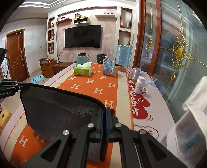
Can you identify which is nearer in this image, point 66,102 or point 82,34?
point 66,102

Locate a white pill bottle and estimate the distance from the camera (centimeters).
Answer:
(139, 85), 42.5 centimeters

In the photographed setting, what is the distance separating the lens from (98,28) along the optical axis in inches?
62.02

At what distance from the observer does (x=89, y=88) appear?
18.45 inches

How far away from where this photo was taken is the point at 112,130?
2.82 inches

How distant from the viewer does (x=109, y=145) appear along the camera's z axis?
209mm

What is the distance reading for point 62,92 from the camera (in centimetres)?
14.6

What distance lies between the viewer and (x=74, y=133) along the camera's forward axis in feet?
0.22

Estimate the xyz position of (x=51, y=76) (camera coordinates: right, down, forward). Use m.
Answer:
(-1.643, -0.373, 2.066)

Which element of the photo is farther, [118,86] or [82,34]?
[82,34]

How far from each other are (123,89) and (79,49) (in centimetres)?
207.4

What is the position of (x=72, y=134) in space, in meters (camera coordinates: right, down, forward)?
(-0.031, 0.046, 0.067)

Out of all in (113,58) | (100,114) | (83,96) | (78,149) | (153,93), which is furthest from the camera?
(113,58)

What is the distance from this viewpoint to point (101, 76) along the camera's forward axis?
0.62m

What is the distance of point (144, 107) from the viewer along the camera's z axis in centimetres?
36.3

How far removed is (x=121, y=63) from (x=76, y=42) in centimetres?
181.5

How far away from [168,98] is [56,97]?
62.5cm

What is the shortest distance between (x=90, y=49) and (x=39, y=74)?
214.4cm
